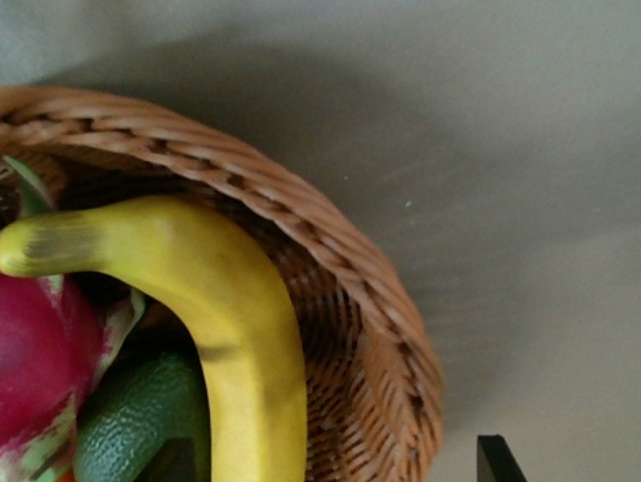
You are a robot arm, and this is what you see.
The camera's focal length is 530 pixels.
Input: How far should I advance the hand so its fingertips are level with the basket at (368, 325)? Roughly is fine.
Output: Something like 2 centimeters.
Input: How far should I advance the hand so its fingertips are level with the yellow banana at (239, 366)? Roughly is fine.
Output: Something like 4 centimeters.
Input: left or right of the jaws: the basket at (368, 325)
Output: right
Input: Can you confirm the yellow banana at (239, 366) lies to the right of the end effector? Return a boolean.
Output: False
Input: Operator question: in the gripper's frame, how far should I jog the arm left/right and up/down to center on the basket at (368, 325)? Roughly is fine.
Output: Shift 1 centimeter to the right and 4 centimeters up.
